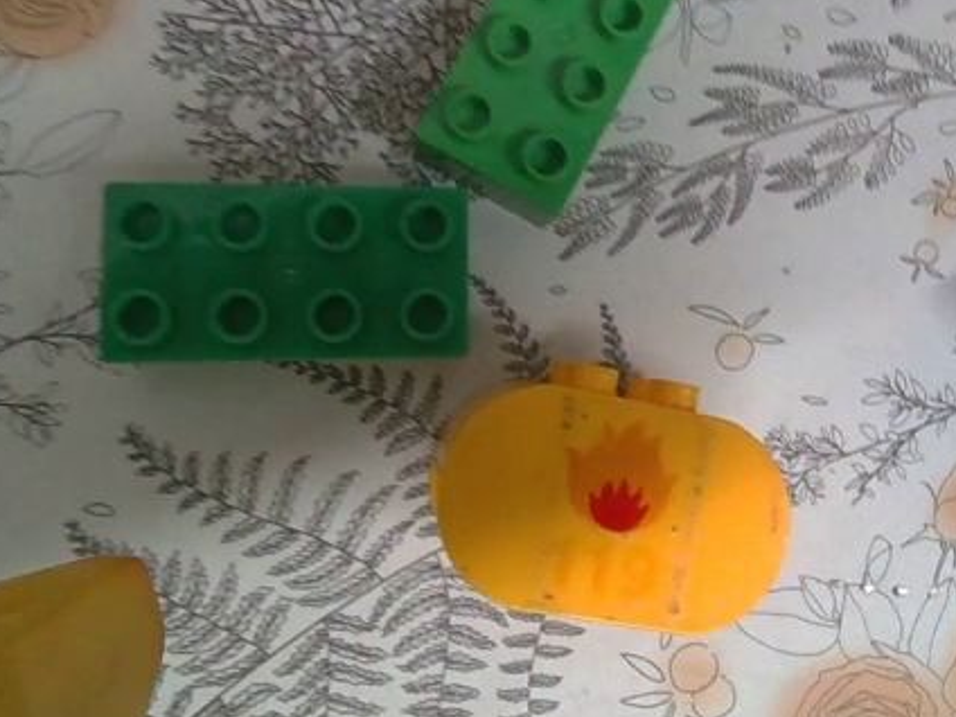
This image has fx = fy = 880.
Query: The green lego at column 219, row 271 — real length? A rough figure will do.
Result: About 6 centimeters
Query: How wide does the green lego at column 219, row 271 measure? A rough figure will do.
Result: About 3 centimeters
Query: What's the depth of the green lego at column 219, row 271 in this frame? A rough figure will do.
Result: About 15 centimeters
